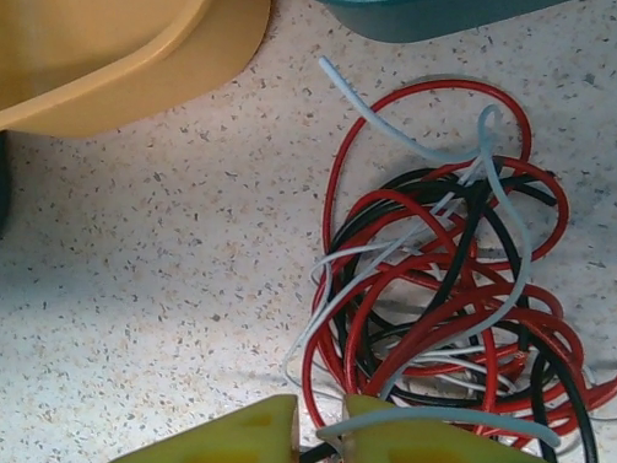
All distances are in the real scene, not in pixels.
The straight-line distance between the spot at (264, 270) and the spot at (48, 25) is 17.7 cm.
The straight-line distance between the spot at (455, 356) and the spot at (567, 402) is 4.1 cm.
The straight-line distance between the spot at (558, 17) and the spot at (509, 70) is 2.5 cm.
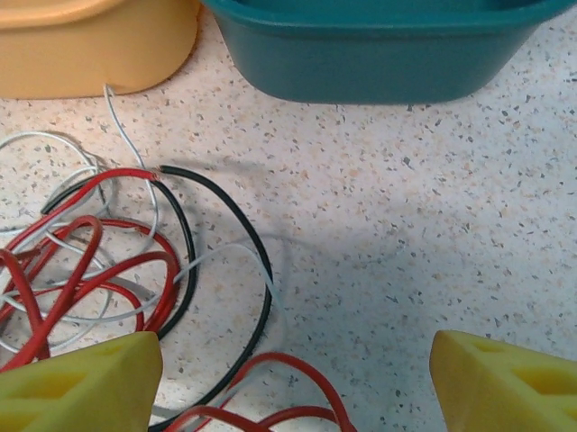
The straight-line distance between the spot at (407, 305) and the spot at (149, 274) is 11.8 cm.
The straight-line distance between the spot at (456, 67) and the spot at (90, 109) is 18.7 cm.
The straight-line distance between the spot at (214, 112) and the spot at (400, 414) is 16.8 cm.
